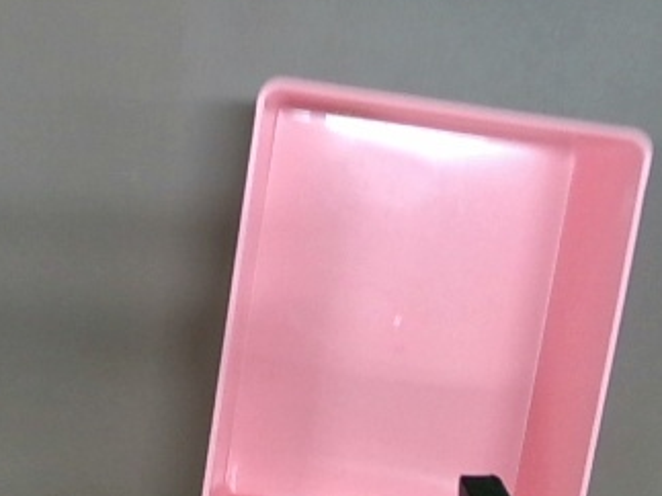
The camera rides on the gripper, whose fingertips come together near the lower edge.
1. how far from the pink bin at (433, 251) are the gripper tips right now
My estimate: 43.5 centimetres.
